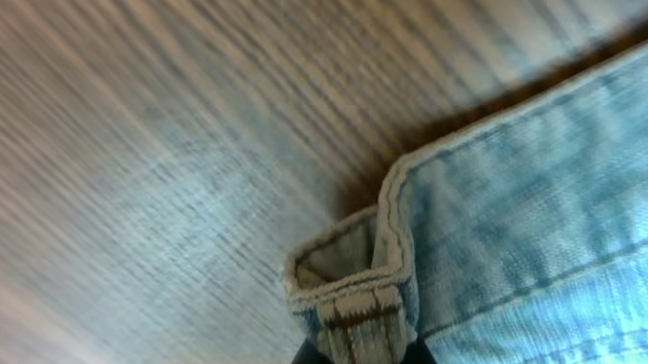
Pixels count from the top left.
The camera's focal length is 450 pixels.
Out of the point at (634, 64) and the point at (357, 209), closest to the camera is the point at (634, 64).
